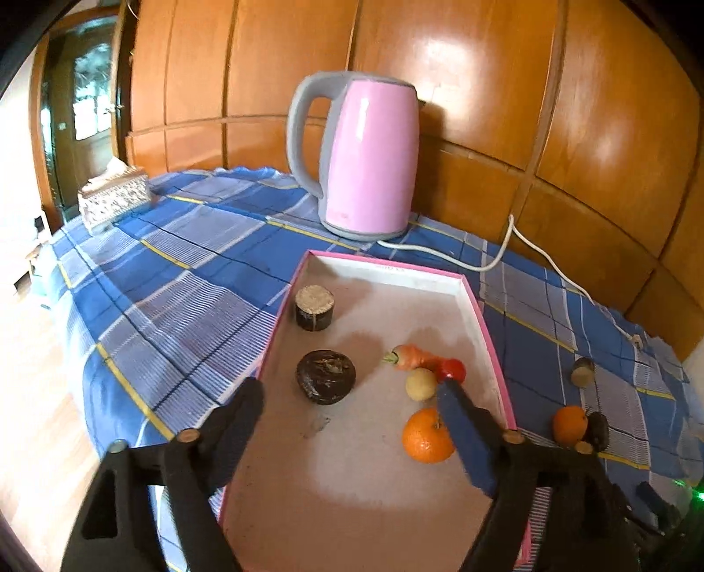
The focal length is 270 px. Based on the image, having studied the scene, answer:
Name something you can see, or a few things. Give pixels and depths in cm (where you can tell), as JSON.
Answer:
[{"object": "dark cylinder", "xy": [313, 308], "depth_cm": 23.4}, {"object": "pink kettle", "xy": [369, 159], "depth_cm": 31.4}, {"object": "pale yellow ball", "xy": [421, 384], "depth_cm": 19.5}, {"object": "tissue box", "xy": [115, 198]}, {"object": "carrot", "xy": [411, 357], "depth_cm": 21.8}, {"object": "pink-rimmed tray", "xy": [387, 273], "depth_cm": 30.4}]

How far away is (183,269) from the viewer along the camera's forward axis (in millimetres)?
300

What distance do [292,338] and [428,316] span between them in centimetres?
14.2

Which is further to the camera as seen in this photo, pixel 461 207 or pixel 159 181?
pixel 159 181

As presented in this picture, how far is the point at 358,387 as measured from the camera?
0.21 meters

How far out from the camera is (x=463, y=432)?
78 millimetres

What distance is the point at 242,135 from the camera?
23.05 inches

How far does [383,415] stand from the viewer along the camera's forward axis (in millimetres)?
191

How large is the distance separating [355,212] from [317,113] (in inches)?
12.75

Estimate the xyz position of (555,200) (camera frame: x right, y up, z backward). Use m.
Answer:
(0.387, 0.199, -0.370)

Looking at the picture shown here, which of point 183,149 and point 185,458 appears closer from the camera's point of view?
point 185,458

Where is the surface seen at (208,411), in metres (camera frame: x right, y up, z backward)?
(-0.106, -0.079, -0.173)

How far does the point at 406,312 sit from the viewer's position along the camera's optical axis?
0.920 ft

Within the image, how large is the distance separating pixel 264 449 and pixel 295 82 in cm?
67.3

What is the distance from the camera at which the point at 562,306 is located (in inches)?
13.89

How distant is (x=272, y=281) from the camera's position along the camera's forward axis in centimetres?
30.1

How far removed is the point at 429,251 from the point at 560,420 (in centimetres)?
28.2
